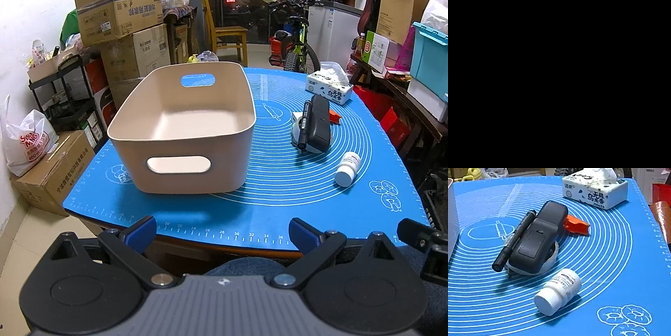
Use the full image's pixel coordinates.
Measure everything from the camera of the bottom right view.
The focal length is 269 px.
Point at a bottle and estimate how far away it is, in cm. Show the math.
Position in the image: (559, 291)
Edges: (538, 310), (577, 274)
Size in the image = sqrt((577 - 538)**2 + (310 - 274)**2) = 53 px
Physical size ~ 6.8 cm
Distance = focal length * physical size / size in the image = 269 * 6.8 / 53 = 34.5 cm
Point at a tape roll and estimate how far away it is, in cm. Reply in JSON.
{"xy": [553, 257], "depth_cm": 41.4}
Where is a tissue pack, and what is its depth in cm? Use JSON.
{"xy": [595, 190], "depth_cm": 56.2}
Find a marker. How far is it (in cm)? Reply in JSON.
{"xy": [514, 241], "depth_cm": 39.7}
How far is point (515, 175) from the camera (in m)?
2.247
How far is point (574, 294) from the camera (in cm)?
34.9
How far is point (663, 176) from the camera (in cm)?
134.7
